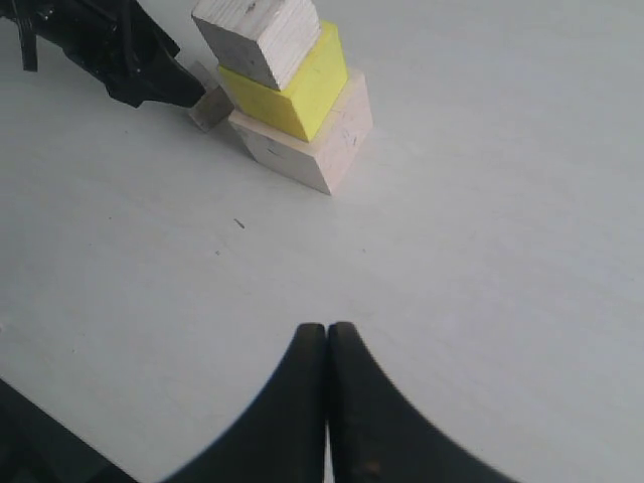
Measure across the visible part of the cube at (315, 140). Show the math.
Physical size ~ 10.7 cm
Endpoints: (258, 160), (372, 121)
Apparent size = sqrt((372 - 258)**2 + (160 - 121)**2) = 120 px
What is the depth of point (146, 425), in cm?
40.2
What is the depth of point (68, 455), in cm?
40.7
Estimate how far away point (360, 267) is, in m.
0.409
